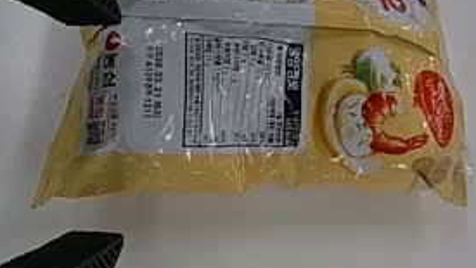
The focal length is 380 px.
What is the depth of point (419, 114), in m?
0.207
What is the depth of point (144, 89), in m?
0.176
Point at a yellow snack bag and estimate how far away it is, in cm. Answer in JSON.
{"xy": [267, 78], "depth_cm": 19.5}
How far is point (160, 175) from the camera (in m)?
0.177
